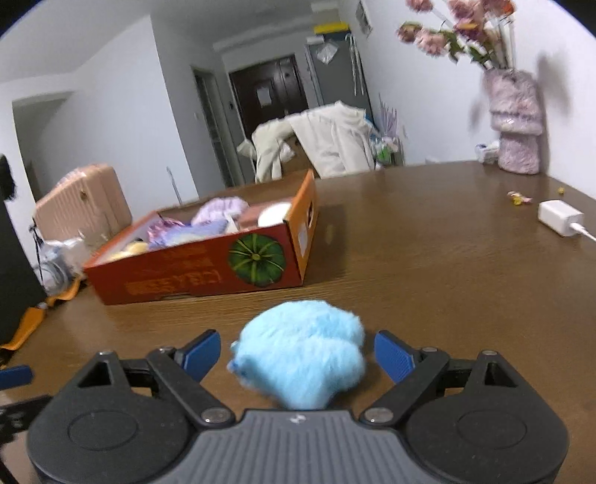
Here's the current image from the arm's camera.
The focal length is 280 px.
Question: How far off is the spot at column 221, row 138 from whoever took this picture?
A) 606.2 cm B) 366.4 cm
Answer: B) 366.4 cm

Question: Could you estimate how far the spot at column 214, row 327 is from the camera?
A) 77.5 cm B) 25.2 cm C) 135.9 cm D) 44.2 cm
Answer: B) 25.2 cm

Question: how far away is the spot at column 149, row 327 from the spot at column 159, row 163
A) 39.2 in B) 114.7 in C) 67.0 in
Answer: B) 114.7 in

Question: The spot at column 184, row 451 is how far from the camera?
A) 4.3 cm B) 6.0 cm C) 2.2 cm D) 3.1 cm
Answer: A) 4.3 cm

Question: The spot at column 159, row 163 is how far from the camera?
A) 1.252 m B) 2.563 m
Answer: B) 2.563 m

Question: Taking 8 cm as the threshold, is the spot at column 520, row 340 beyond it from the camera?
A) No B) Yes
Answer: B) Yes

